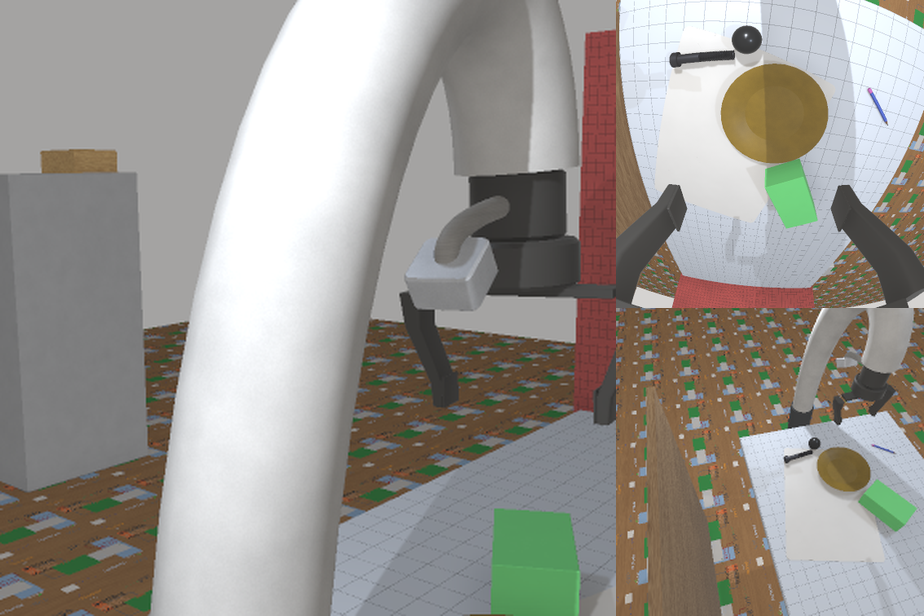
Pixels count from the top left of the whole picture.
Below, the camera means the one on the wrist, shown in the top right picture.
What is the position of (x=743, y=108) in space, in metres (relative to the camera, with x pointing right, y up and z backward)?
(-0.043, 0.075, -0.318)

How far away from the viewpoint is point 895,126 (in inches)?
13.33

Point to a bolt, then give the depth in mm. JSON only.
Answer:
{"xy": [700, 57], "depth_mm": 258}

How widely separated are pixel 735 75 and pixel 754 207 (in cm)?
29.7

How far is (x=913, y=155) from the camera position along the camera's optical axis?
1.160 metres

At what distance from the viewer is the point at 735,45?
23.8 cm

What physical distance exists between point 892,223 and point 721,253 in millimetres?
1713

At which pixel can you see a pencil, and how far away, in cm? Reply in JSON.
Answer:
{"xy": [878, 105], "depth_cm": 31.1}

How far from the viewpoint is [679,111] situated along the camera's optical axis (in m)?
0.323

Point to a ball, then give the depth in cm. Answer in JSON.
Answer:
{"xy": [746, 39], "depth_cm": 22.7}

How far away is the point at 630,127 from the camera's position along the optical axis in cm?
33.6

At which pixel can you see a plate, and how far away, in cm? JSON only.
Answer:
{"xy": [774, 113], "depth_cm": 32.5}

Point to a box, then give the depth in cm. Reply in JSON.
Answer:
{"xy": [790, 193], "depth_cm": 35.1}

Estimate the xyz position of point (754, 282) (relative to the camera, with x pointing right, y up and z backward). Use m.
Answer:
(-0.062, -0.550, -0.722)

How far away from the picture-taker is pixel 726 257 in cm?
59.4

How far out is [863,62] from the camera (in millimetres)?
278

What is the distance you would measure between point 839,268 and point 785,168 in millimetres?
2318

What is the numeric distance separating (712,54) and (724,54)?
0.018m

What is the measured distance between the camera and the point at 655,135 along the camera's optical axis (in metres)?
0.349
